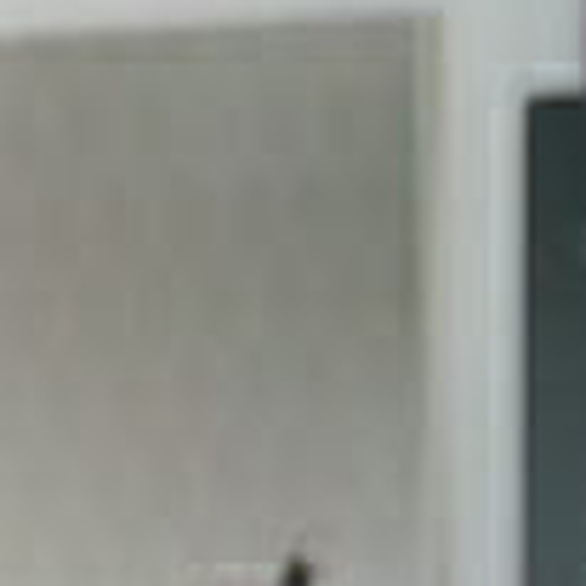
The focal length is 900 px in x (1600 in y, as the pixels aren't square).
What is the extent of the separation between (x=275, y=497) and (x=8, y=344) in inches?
1.75

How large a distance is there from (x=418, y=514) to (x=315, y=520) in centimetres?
1.7

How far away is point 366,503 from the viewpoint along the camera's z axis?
15.1cm

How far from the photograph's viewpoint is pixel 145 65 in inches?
5.54

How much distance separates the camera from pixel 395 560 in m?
0.153

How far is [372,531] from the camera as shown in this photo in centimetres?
15.2

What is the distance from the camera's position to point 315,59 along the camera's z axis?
13.8cm

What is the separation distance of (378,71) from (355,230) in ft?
0.049

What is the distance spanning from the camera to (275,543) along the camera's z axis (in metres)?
0.153

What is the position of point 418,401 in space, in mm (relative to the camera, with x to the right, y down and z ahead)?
(21, 10, 147)

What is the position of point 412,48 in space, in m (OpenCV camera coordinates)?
(0.018, -0.021, 0.137)

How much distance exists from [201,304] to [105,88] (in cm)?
2.4

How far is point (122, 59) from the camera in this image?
14.1cm

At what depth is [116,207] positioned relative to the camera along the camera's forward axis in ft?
0.476

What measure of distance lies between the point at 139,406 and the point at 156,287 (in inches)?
0.46

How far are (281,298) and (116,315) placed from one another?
2.6 cm

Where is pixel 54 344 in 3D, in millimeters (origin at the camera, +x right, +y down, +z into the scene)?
(-37, 4, 150)

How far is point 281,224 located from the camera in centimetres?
14.3
